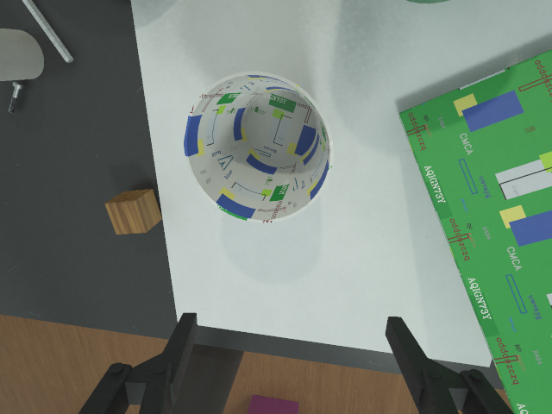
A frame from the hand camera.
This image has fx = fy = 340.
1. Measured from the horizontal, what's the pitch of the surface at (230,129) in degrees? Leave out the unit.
80
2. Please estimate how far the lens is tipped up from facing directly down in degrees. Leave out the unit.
26
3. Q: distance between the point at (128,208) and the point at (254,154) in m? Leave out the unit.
0.105
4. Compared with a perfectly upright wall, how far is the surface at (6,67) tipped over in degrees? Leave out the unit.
0
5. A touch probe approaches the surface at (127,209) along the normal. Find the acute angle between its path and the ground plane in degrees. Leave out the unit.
90
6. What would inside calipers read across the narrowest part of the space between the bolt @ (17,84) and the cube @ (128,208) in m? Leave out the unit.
0.106
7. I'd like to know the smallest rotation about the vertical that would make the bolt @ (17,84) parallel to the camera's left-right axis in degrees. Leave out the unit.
55
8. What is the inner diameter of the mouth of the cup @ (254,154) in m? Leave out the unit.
0.073
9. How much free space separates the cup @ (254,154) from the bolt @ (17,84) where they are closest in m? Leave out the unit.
0.176
